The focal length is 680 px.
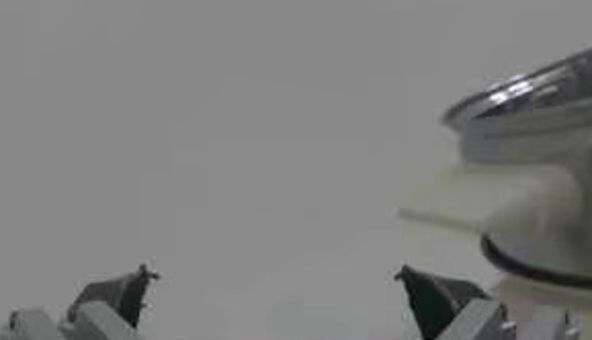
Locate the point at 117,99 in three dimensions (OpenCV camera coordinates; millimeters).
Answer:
(-153, -61, 565)

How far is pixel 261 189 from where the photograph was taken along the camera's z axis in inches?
23.66

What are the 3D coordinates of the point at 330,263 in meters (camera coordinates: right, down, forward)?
(0.030, 0.084, 0.624)

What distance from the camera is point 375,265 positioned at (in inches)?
24.92

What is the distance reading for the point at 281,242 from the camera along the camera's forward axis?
61.2 cm

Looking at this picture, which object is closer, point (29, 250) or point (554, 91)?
point (554, 91)

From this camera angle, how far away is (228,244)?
1.977 feet

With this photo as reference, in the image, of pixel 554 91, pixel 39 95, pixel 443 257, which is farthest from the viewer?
pixel 443 257

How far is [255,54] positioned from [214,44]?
0.037 metres

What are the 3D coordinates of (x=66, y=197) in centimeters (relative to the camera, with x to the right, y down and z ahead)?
(-19.7, 2.4, 56.6)

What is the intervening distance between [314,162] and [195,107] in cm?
11.7

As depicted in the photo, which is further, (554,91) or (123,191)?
(123,191)

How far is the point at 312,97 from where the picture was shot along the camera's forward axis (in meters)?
0.600

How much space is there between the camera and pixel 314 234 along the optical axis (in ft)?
2.023

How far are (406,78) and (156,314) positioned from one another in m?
0.307

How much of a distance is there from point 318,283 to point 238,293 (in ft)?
0.240

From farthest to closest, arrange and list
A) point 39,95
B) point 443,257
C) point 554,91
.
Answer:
point 443,257 → point 39,95 → point 554,91

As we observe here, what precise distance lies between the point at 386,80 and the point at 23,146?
32.3cm

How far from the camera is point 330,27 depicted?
596 millimetres

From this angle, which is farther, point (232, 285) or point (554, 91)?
point (232, 285)

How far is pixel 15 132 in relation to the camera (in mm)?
550

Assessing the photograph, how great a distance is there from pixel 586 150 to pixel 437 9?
0.388m

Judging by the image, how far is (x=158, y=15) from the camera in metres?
0.563
